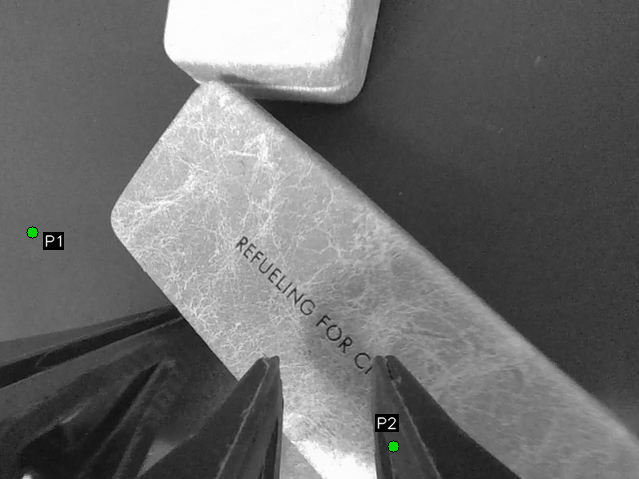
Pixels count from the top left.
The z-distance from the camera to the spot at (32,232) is 0.20 metres.
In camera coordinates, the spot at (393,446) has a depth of 0.07 metres.
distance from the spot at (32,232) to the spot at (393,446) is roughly 0.21 metres
